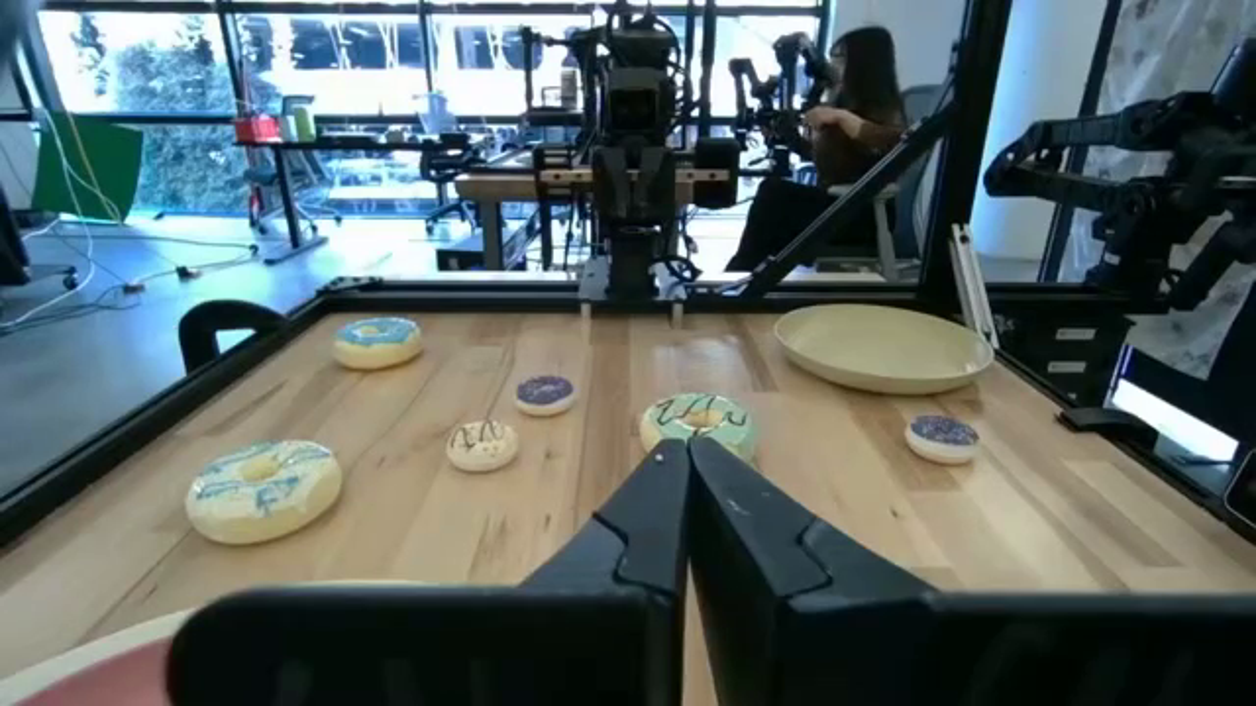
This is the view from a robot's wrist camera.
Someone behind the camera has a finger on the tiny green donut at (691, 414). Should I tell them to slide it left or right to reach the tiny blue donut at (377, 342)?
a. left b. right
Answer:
a.
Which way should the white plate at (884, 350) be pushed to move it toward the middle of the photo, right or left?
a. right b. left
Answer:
b.
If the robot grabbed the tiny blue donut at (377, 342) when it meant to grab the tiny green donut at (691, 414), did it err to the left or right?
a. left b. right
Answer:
a.
